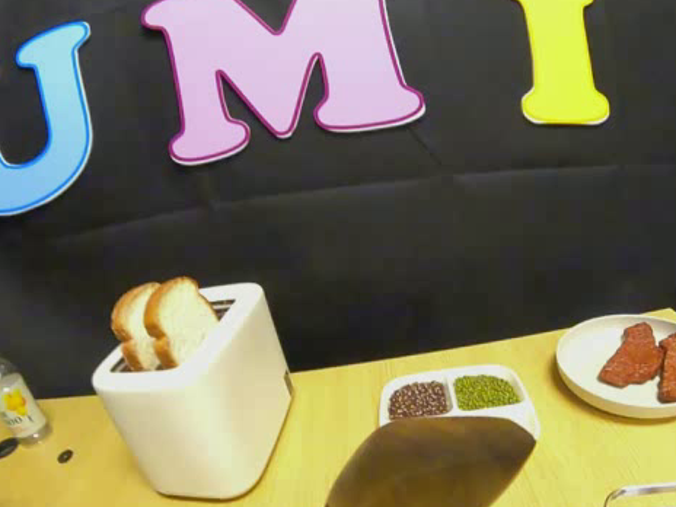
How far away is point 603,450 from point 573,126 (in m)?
0.563

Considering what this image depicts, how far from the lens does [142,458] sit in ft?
1.223

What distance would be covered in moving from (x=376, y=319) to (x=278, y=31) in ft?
1.657

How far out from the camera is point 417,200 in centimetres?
67.0

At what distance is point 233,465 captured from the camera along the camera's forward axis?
1.214 feet

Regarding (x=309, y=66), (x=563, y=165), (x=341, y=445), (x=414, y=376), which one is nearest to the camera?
(x=341, y=445)

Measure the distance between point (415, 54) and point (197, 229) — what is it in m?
0.419

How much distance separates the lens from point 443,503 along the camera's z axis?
7.2cm

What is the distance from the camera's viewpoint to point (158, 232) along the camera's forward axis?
2.093 feet

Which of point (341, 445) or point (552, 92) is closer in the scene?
point (341, 445)

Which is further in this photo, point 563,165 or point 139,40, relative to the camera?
point 563,165

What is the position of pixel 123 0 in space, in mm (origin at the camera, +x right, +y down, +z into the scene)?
(-310, -433, 540)

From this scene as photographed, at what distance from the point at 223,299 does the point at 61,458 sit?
328mm

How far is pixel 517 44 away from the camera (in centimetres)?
62.5

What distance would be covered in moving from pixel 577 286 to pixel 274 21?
0.679m

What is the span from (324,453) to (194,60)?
584mm

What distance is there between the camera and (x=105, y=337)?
2.230 ft

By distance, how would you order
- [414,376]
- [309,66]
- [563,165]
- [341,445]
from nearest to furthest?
1. [341,445]
2. [414,376]
3. [309,66]
4. [563,165]

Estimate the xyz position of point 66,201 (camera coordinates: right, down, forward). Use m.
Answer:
(-0.398, -0.100, 0.608)

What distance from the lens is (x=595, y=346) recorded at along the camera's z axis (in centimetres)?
51.5

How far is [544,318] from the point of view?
0.746 metres

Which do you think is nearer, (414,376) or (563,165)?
(414,376)

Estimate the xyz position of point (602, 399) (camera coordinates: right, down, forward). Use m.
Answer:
(0.263, 0.156, 0.390)
